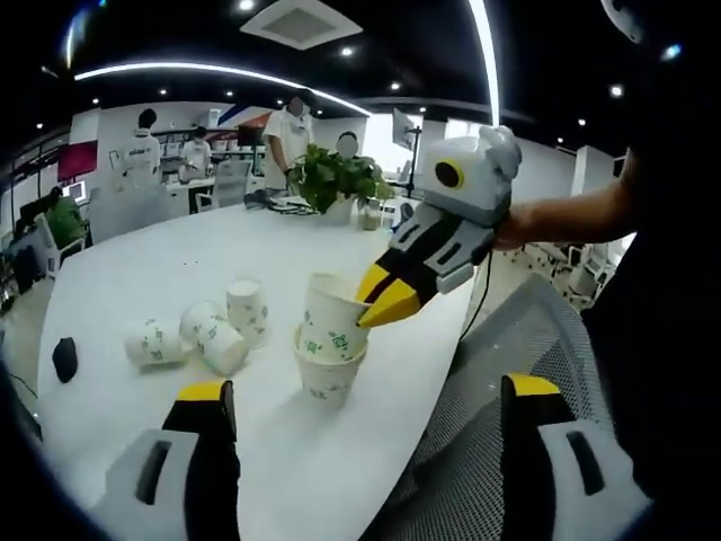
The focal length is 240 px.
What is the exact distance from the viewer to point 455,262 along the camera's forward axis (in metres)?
0.176

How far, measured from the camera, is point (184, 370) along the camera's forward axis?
22.9 cm

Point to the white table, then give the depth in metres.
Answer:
(169, 258), 0.496 metres

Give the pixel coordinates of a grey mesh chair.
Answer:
(484, 450)

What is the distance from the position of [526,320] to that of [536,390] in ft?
0.816

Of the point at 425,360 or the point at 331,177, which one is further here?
the point at 331,177

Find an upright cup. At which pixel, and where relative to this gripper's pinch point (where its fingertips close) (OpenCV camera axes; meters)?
(325,378), offset (-0.035, 0.049, 0.078)

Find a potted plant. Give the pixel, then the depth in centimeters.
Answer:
(334, 175), 79.4 centimeters

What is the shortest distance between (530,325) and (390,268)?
223mm

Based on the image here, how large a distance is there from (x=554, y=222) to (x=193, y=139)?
469.2cm

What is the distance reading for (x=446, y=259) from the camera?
18.4 cm

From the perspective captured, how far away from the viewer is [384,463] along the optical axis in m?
0.181

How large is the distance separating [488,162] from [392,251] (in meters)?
0.112

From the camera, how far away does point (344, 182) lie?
0.818m

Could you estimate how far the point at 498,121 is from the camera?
3.790 m

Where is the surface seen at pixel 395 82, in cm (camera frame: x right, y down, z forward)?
(61.2, -381.8, 373.7)

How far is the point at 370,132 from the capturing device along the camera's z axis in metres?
5.536

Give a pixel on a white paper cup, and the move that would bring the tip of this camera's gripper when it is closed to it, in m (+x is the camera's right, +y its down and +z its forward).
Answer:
(329,325), offset (-0.026, -0.007, 0.058)

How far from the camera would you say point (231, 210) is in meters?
1.041

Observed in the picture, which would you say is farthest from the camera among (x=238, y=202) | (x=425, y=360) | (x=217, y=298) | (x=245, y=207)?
(x=238, y=202)

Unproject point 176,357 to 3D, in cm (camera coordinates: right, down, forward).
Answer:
(-24.7, 11.4, 22.1)

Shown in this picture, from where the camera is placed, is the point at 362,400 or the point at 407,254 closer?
the point at 407,254
